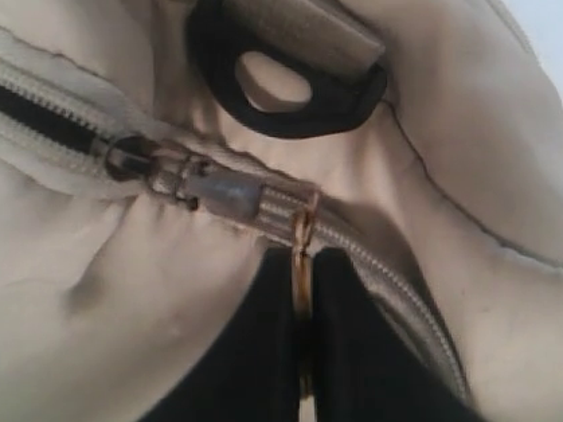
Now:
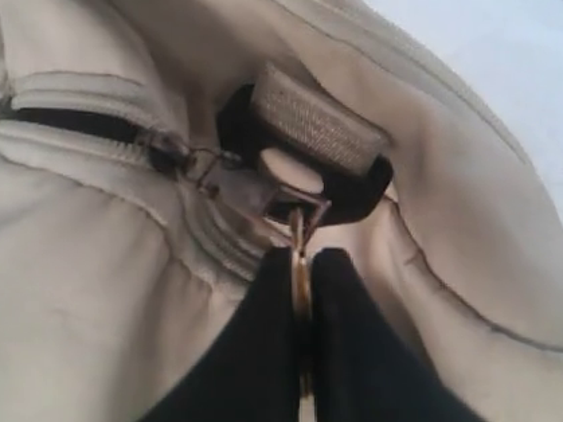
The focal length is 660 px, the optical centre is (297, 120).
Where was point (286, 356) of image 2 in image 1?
on the gripper
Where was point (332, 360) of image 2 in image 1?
on the gripper
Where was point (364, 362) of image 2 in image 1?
on the gripper
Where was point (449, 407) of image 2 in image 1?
on the gripper
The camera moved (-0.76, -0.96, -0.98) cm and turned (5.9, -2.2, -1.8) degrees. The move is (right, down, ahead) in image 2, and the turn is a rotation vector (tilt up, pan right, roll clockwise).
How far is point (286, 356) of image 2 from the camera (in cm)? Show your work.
Match in image 1: it moves with the camera, so can't triangulate
Depth ≈ 8.4 cm
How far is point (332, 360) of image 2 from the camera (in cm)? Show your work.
Match in image 1: it moves with the camera, so can't triangulate
Depth ≈ 8.3 cm
